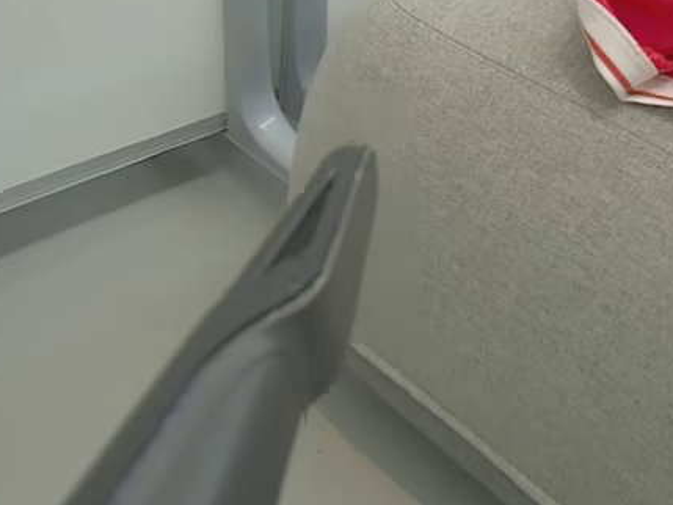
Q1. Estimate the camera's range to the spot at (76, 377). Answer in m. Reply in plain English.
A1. Roughly 0.654 m from the viewpoint.

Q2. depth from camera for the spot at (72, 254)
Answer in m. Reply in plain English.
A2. Depth: 0.754 m.

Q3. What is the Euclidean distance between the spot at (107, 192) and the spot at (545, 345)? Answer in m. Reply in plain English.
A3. Straight line: 0.557 m.

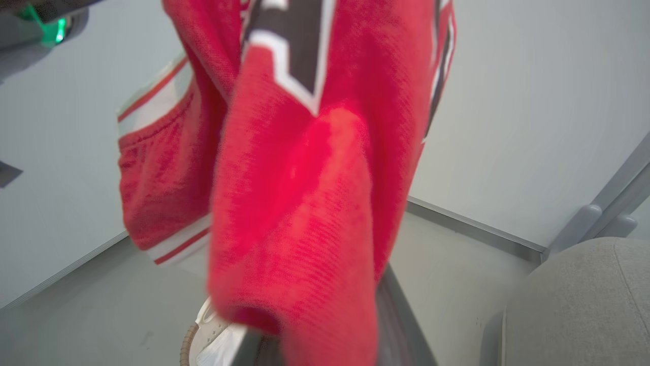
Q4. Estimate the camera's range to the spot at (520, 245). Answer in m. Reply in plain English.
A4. Roughly 0.693 m from the viewpoint.

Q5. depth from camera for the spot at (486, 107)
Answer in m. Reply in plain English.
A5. Depth: 0.565 m.

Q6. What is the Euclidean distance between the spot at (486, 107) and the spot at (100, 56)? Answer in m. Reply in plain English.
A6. Straight line: 0.807 m.

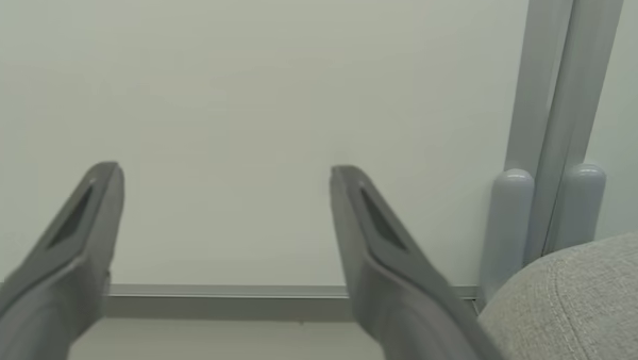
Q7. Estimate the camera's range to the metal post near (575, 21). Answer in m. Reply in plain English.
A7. Roughly 0.544 m from the viewpoint.

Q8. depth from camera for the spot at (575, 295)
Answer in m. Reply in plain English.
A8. Depth: 0.311 m.

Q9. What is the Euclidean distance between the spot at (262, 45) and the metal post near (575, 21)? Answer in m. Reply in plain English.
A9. Straight line: 0.296 m.

